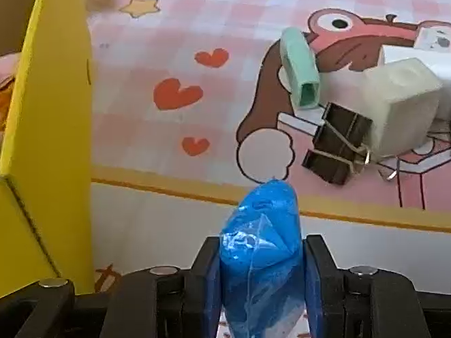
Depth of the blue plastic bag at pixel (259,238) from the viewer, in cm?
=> 12.0 centimeters.
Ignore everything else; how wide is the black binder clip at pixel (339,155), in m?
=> 0.037 meters.
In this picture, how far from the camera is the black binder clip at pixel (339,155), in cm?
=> 27.8 centimeters.
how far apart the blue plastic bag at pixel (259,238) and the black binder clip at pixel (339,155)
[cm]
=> 16.3 centimeters.
